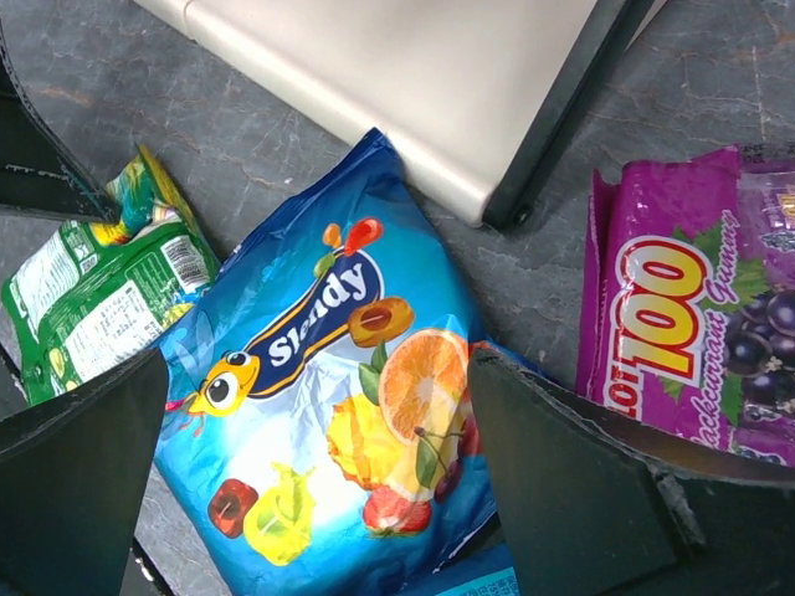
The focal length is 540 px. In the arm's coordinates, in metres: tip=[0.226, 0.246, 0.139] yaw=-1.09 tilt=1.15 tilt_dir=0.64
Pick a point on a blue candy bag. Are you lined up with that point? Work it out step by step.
Blue candy bag: at (322, 462)
Where the gripper would land if lowered straight down: (381, 382)
Error right in the image: about -0.028 m
Error up in the image: about -0.033 m
Image right, in the arm's axes = (cos(yaw), sin(yaw)) = (cos(-1.09), sin(-1.09)) = (0.462, -0.887)
Image up, in the arm's axes = (-sin(yaw), cos(yaw)) = (0.887, 0.462)
Move = error right * image right + error up * image up = -0.028 * (0.462, -0.887) + (-0.033) * (0.887, 0.462) = (-0.042, 0.010) m
New position = tip + move = (0.226, 0.246) + (-0.042, 0.010) = (0.184, 0.256) m
Length of the move = sqrt((-0.042)^2 + 0.010^2) = 0.043 m
Lined up (within 0.02 m)? 0.043 >= 0.02, so no
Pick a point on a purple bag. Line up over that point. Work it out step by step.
Purple bag: at (717, 316)
Where the gripper would land if lowered straight down: (381, 382)
Error right in the image: about 0.122 m
Error up in the image: about 0.019 m
Image right, in the arm's axes = (cos(yaw), sin(yaw)) = (cos(-1.09), sin(-1.09)) = (0.462, -0.887)
Image up, in the arm's axes = (-sin(yaw), cos(yaw)) = (0.887, 0.462)
Move = error right * image right + error up * image up = 0.122 * (0.462, -0.887) + 0.019 * (0.887, 0.462) = (0.073, -0.099) m
New position = tip + move = (0.226, 0.246) + (0.073, -0.099) = (0.299, 0.147) m
Length of the move = sqrt(0.073^2 + (-0.099)^2) = 0.123 m
Already lined up (within 0.02 m)? 0.123 >= 0.02, so no
